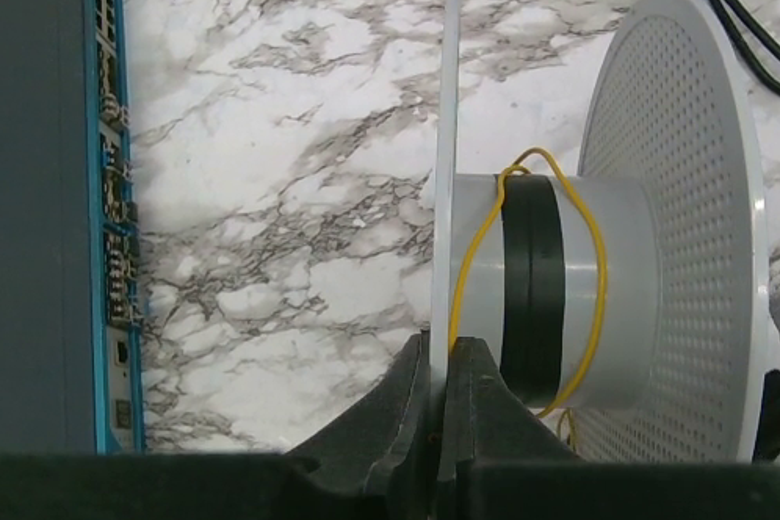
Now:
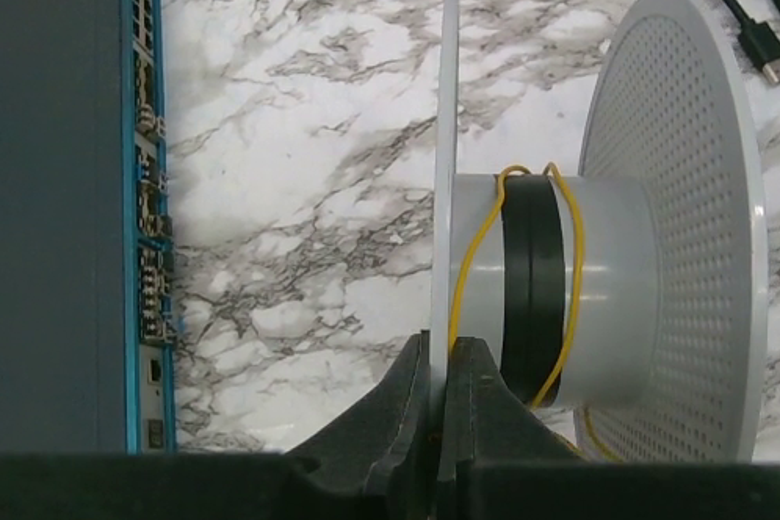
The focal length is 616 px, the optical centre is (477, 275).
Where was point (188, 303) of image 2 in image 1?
[154, 287]
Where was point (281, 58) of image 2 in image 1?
[244, 51]
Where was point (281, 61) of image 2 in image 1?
[244, 54]
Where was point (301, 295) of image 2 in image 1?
[267, 278]
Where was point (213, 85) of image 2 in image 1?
[177, 77]
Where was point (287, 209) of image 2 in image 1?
[252, 195]
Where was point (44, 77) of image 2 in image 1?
[5, 66]
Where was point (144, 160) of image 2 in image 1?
[109, 148]
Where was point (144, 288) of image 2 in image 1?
[111, 272]
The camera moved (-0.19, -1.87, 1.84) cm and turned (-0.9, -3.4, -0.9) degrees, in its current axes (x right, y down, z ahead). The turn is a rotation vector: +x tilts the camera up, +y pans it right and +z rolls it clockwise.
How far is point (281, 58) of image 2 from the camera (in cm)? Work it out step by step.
Match in image 1: (244, 51)
Lens distortion: small
Without the rotation = (244, 51) rotated by (0.9, 3.4, 0.9) degrees = (287, 41)
Disparity in y = 41 - 58 = -17 px
Pixels from centre = 41 - 275 = -234 px
Depth = (focal length * move down - pixels from centre * move ahead) / disparity = (616 * (-1.87) - (-234) * 1.84) / (-17) = (-1151.92 - (-430.56)) / (-17) = -721.36 / (-17) = 42.4 cm
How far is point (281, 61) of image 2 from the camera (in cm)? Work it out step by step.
Match in image 1: (244, 54)
Lens distortion: small
Without the rotation = (244, 54) rotated by (0.9, 3.4, 0.9) degrees = (287, 44)
Disparity in y = 44 - 61 = -17 px
Pixels from centre = 44 - 275 = -231 px
Depth = (focal length * move down - pixels from centre * move ahead) / disparity = (616 * (-1.87) - (-231) * 1.84) / (-17) = (-1151.92 - (-425.04)) / (-17) = -726.88 / (-17) = 42.8 cm
